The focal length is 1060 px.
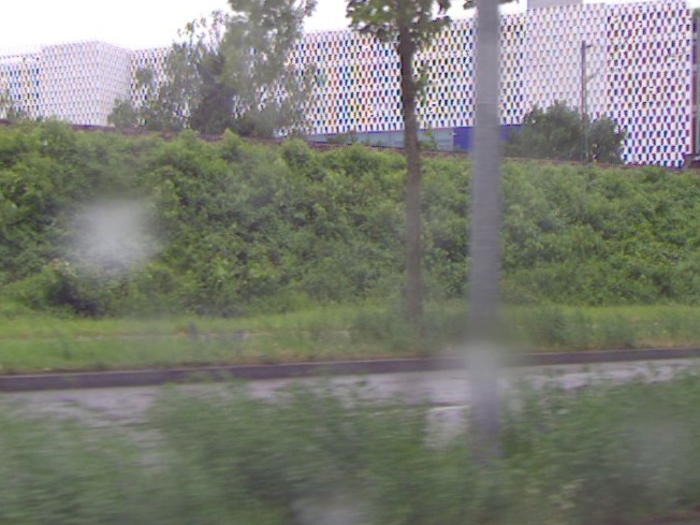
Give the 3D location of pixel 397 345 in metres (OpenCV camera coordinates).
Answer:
(0.64, 1.14, 15.31)

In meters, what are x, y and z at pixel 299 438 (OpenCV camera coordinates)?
(-0.24, 0.76, 4.77)

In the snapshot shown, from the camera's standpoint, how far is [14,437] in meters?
4.95

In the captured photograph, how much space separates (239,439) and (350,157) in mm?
33452

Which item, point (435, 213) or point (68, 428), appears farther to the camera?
point (435, 213)

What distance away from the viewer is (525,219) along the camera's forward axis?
37.7 metres

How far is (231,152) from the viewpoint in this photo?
1410 inches

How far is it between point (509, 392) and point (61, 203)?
2491cm

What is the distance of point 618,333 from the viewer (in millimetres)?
17978

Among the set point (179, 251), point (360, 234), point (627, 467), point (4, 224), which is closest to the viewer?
point (627, 467)

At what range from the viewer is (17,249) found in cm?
2687

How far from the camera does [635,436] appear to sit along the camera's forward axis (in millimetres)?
5549

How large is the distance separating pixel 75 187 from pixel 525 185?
17.7 m

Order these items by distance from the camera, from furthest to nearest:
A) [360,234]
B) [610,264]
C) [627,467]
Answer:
[610,264]
[360,234]
[627,467]

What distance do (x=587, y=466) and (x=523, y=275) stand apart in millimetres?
29933

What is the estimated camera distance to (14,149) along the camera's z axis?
30582 millimetres

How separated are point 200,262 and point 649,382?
22.7 m

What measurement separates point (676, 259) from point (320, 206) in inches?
580

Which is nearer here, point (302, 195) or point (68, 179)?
point (68, 179)

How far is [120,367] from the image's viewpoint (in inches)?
489

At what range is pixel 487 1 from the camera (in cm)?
610

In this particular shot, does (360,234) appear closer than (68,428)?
No

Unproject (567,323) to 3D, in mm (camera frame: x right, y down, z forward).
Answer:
(3495, 954, 17642)
